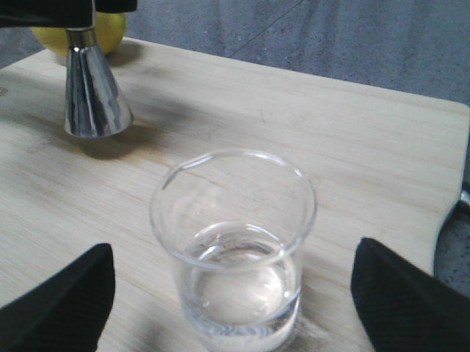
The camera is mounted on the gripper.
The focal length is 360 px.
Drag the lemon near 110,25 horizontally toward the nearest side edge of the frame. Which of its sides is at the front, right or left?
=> left
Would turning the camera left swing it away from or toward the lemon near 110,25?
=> toward
